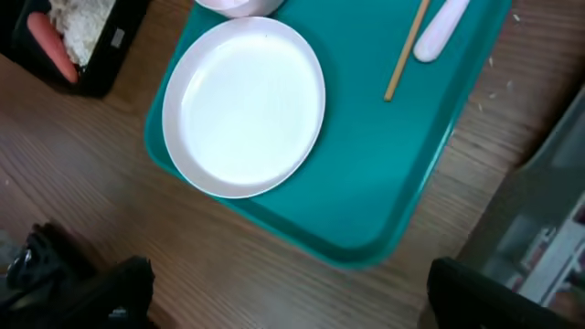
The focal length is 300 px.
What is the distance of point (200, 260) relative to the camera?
1.069 ft

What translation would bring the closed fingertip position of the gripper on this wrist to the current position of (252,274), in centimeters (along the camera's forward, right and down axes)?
(20.8, -3.8, 7.9)

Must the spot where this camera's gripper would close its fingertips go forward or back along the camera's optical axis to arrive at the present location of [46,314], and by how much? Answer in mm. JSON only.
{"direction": "back", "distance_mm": 37}

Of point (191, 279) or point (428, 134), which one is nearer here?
point (428, 134)

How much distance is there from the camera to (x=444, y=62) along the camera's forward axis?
0.255 m

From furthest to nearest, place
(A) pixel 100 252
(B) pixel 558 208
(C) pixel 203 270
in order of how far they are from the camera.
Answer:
(A) pixel 100 252 → (C) pixel 203 270 → (B) pixel 558 208

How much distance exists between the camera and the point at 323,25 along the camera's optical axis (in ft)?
0.975

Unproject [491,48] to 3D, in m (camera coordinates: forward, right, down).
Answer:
(0.247, 0.169, -0.096)

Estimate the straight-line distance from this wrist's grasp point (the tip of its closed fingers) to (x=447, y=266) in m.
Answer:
0.047

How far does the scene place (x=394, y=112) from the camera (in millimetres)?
266

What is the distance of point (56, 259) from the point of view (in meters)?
0.366

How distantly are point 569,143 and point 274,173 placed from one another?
22.1cm

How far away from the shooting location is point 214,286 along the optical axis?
317 mm

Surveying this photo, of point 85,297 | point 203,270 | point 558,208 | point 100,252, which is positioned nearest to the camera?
point 85,297

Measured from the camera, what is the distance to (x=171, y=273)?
33.8 centimetres

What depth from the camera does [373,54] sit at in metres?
0.277

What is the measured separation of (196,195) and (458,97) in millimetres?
275

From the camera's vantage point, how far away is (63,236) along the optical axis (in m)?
0.405

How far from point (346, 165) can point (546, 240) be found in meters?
0.154

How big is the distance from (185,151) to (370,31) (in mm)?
229

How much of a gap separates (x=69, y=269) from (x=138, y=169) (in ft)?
0.480

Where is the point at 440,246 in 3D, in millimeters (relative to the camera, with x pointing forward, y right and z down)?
(247, 126, 70)

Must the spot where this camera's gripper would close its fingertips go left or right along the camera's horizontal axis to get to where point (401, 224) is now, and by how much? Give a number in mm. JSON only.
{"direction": "right", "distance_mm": 92}

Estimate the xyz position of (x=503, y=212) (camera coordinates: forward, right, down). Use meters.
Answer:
(0.208, 0.151, 0.035)

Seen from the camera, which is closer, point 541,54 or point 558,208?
point 558,208

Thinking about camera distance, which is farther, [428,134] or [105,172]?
[105,172]

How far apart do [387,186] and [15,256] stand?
0.532 metres
